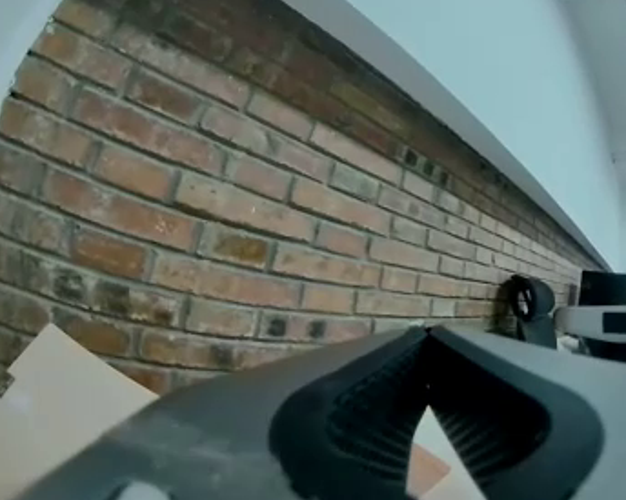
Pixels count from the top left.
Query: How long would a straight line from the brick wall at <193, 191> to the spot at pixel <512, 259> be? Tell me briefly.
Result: approx 1.040m
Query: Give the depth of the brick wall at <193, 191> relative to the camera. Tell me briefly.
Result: Close to 0.429m.
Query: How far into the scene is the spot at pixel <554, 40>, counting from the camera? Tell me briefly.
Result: Roughly 0.721m from the viewpoint.
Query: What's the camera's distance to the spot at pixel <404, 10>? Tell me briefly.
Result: Estimated at 0.363m.
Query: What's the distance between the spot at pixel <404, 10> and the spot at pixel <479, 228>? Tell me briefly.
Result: approx 0.669m
